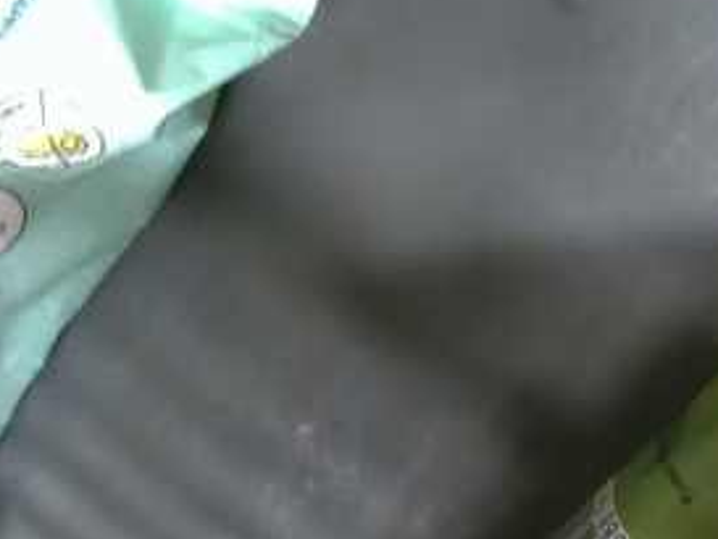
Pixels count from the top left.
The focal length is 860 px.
Taking depth into account, pixel 674,153 and pixel 188,532 are 10.4 cm apart.
From the lens, pixel 90,40 is about 11.0 cm away.
A string stretched from pixel 90,40 to pixel 119,469 would measure 7.7 cm.
The picture puts pixel 674,153 at a depth of 11.8 cm.
